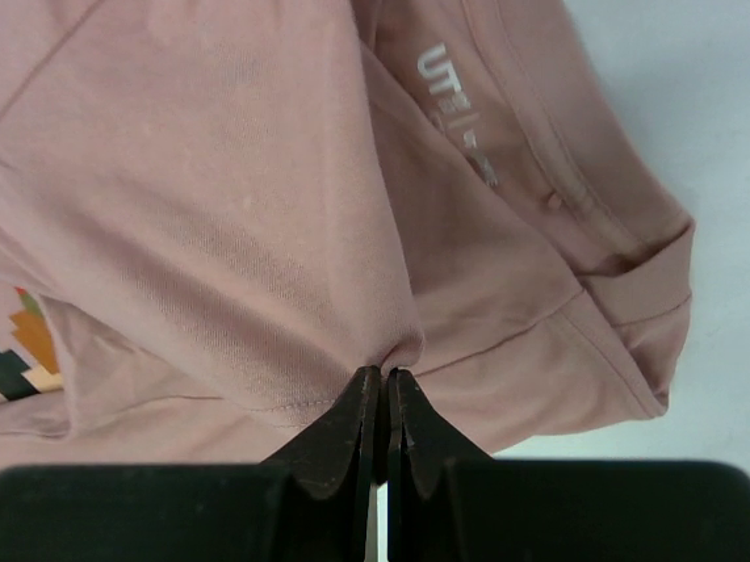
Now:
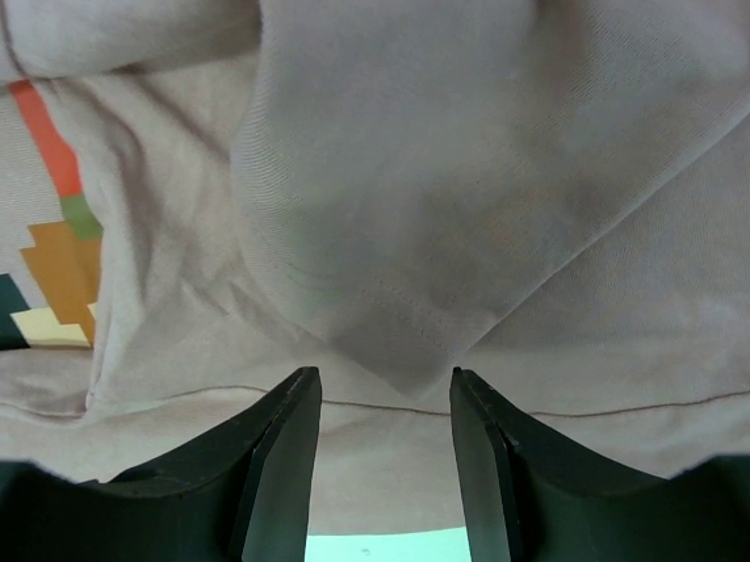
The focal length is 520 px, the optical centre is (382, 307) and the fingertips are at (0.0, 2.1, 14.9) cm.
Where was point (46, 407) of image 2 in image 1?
[51, 430]
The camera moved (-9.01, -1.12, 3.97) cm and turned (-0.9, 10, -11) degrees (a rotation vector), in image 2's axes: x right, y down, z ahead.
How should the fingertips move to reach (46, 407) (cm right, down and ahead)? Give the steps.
Same point in image 1: (51, 430)
Lens distortion: small
Corrected for the turn = (51, 430) rotated by (0.9, -10, 11) degrees = (-113, 355)
Shift in x = -113 - 46 = -159 px
Pixels from centre = -113 - 382 = -495 px
Depth = (focal length · move right - pixels from centre · move ahead) / shift = (520 · (-9.01) - (-495) · 3.97) / (-159) = (-4685.2 - (-1965.15)) / (-159) = -2720.05 / (-159) = 17.1 cm
Right of the camera ≈ -11.2 cm
Down from the camera ≈ 3.3 cm
Offset = (right, down, depth) - fingertips = (-11.2, 3.3, 17.1) - (0.0, 2.1, 14.9) = (-11.2, 1.2, 2.2) cm
Between the fingers? no
